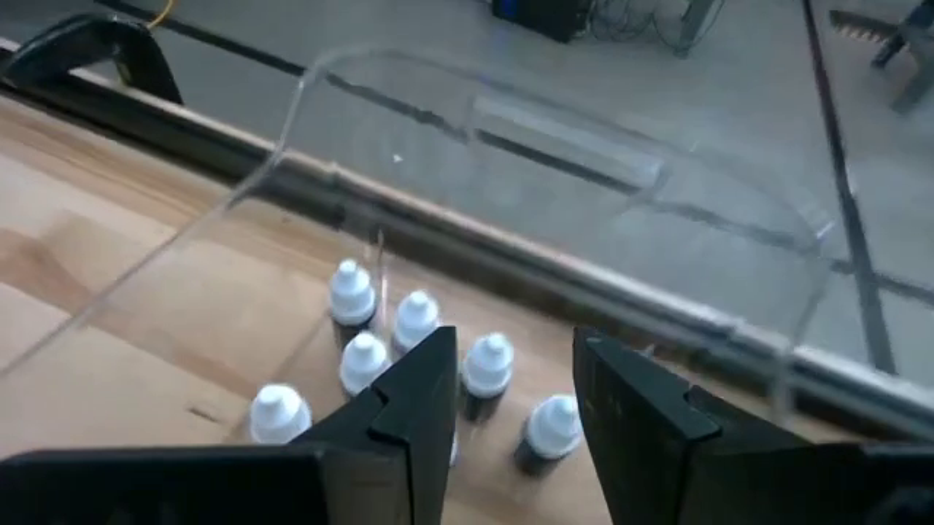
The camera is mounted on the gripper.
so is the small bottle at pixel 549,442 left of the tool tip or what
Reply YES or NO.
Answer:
NO
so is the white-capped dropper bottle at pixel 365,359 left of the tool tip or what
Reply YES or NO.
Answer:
YES
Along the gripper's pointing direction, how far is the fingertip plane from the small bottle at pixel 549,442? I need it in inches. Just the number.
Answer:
1.3
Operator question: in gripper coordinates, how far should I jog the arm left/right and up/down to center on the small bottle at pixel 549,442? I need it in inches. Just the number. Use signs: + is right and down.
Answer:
0.6, 2.3
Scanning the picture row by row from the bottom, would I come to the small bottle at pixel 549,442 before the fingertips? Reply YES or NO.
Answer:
YES
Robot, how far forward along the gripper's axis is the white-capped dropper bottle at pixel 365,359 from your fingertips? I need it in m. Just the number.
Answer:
0.045
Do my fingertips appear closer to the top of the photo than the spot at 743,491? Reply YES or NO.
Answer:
YES
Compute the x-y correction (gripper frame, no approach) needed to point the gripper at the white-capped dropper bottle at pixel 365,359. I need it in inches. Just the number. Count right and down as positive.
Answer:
-1.9, 1.3
